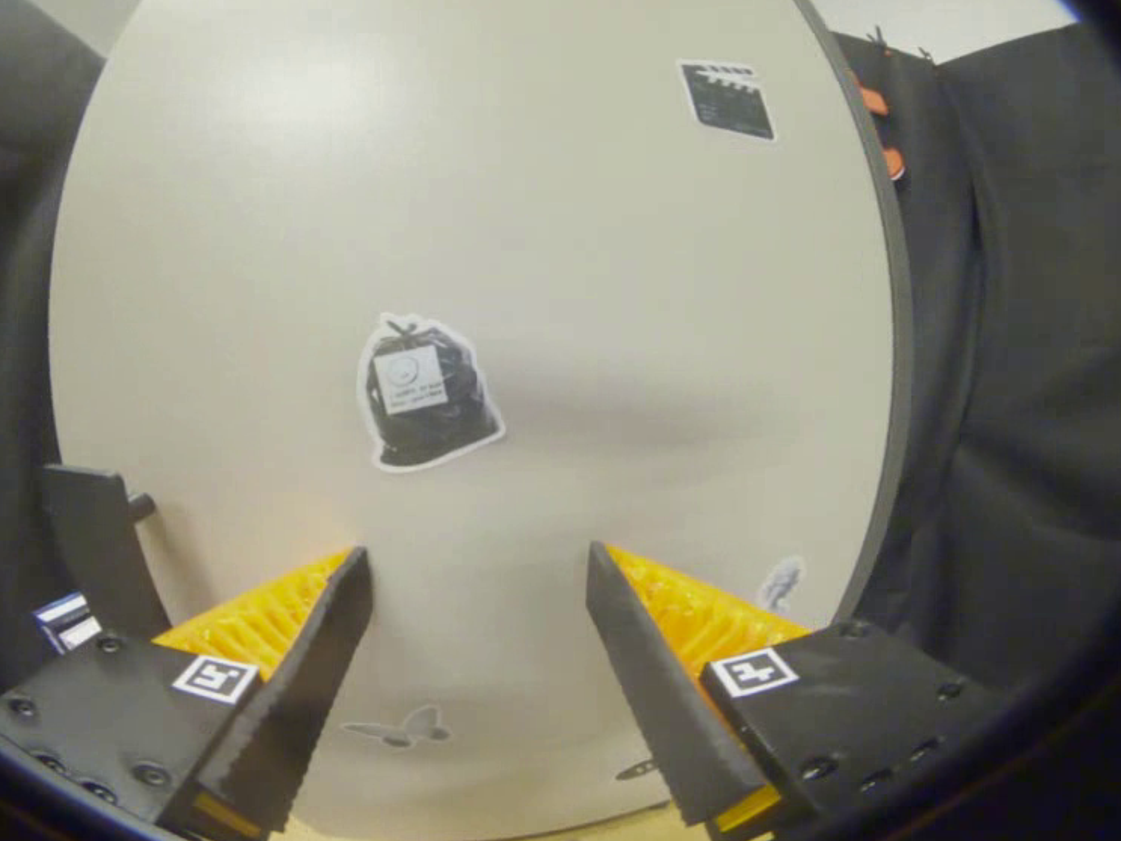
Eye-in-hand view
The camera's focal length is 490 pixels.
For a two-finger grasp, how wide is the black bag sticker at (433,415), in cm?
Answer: 3.9 cm.
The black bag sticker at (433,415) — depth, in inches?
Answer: 5.9 in.
